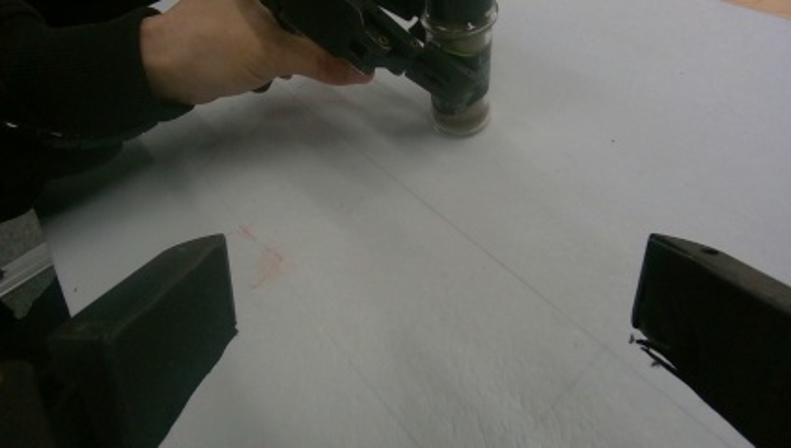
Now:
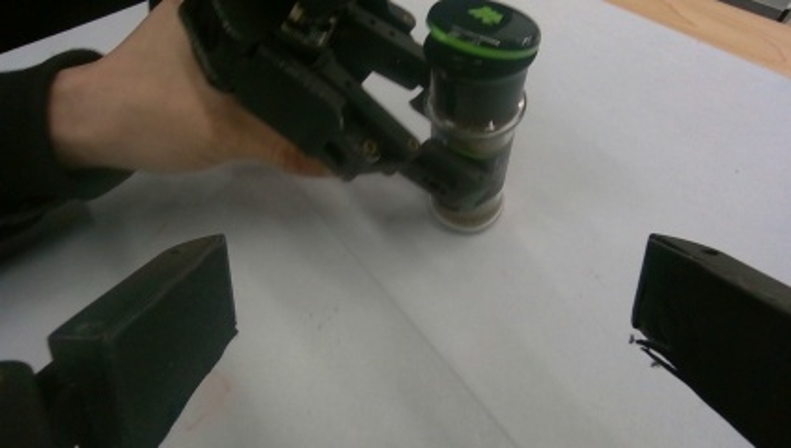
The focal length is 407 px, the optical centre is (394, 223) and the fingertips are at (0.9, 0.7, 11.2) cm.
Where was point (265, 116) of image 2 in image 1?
[304, 25]
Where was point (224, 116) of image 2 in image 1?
[270, 37]
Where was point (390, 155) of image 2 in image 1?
[398, 51]
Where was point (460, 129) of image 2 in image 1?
[449, 32]
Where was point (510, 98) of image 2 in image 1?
[485, 1]
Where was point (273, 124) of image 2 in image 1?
[310, 30]
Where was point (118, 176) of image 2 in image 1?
[186, 105]
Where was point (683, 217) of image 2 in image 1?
[640, 116]
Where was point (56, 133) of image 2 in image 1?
[147, 61]
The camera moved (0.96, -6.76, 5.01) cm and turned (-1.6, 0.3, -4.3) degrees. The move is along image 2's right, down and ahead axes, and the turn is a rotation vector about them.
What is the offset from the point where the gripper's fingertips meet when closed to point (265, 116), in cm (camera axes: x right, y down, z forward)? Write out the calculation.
In image 1: (304, 25)
Lens distortion: small
Corrected for the turn = (304, 25) rotated by (1.6, -0.3, 4.3) degrees = (316, 4)
Parallax in y = 4 - 116 = -112 px
Pixels from centre = 4 - 223 = -219 px
Depth = (focal length * move down - pixels from centre * move ahead) / parallax = (407 * (-6.76) - (-219) * 5.01) / (-112) = (-2751.32 - (-1097.19)) / (-112) = -1654.13 / (-112) = 14.8 cm
Right of the camera = (x - centre x) * depth / focal length = (265 - 394) * 14.8 / 407 = -4.7 cm
Down from the camera = (y - centre y) * depth / focal length = (116 - 223) * 14.8 / 407 = -3.9 cm
Offset = (right, down, depth) - fingertips = (-4.7, -3.9, 14.8) - (0.9, 0.7, 11.2) = (-5.6, -4.6, 3.6) cm
Between the fingers? no
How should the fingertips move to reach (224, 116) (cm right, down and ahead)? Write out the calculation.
In image 1: (270, 37)
Lens distortion: small
Corrected for the turn = (270, 37) rotated by (1.6, -0.3, 4.3) degrees = (281, 14)
Parallax in y = 14 - 116 = -102 px
Pixels from centre = 14 - 223 = -209 px
Depth = (focal length * move down - pixels from centre * move ahead) / parallax = (407 * (-6.76) - (-209) * 5.01) / (-102) = (-2751.32 - (-1047.09)) / (-102) = -1704.23 / (-102) = 16.7 cm
Right of the camera = (x - centre x) * depth / focal length = (224 - 394) * 16.7 / 407 = -7.0 cm
Down from the camera = (y - centre y) * depth / focal length = (116 - 223) * 16.7 / 407 = -4.4 cm
Offset = (right, down, depth) - fingertips = (-7.0, -4.4, 16.7) - (0.9, 0.7, 11.2) = (-7.9, -5.1, 5.5) cm
Between the fingers? no
